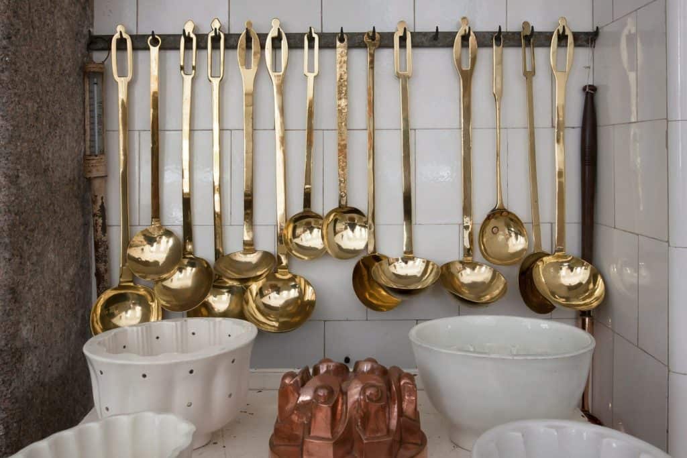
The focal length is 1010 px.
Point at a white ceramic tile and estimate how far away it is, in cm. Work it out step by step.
Location: (653, 297)
Opposite edges: (651, 238), (655, 358)
Size in pixels = √((655 - 651)² + (358 - 238)²) = 120 px
Physical size ≈ 15.8 cm
Depth = focal length · physical size / size in pixels = 1010 · 15.8 / 120 = 133.0 cm
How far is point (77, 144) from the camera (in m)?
1.498
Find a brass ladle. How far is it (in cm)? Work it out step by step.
Location: (279, 285)
Opposite edges: (276, 21), (279, 332)
Size in pixels = √((279 - 276)² + (332 - 21)²) = 311 px
Physical size ≈ 46.9 cm
Depth = focal length · physical size / size in pixels = 1010 · 46.9 / 311 = 152.3 cm
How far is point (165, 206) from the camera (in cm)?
155.7
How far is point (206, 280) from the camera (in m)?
1.531
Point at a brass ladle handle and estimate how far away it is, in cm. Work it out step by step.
Location: (122, 143)
Opposite edges: (120, 24), (124, 281)
Size in pixels = √((124 - 120)² + (281 - 24)²) = 257 px
Physical size ≈ 38.9 cm
Depth = focal length · physical size / size in pixels = 1010 · 38.9 / 257 = 152.9 cm
